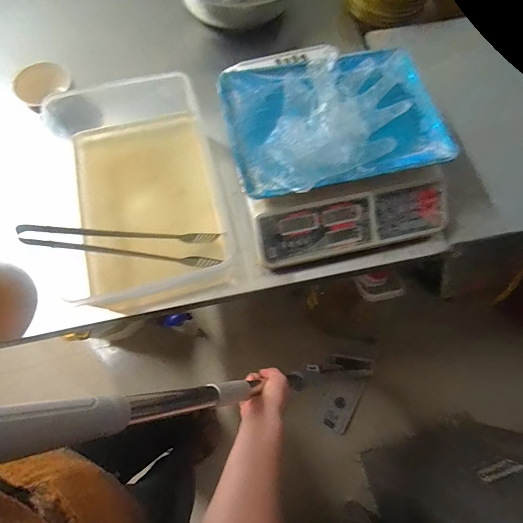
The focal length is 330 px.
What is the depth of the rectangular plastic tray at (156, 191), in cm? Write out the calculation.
Edges: (127, 79), (165, 301)
Real size ≈ 38.1 cm
Size in pixels = √((165 − 127)² + (301 − 79)²) = 225 px
Distance = focal length × real size / size in pixels = 330 × 38.1 / 225 = 55.9 cm
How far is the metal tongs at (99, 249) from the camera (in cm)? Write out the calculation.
Edges: (15, 231), (216, 240)
Real size ≈ 29.9 cm
Size in pixels = √((216 − 15)² + (240 − 231)²) = 201 px
Distance = focal length × real size / size in pixels = 330 × 29.9 / 201 = 49.1 cm
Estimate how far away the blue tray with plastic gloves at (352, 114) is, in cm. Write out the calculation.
Edges: (228, 140), (430, 97)
Real size ≈ 32.6 cm
Size in pixels = √((430 − 228)² + (140 − 97)²) = 207 px
Distance = focal length × real size / size in pixels = 330 × 32.6 / 207 = 52.0 cm
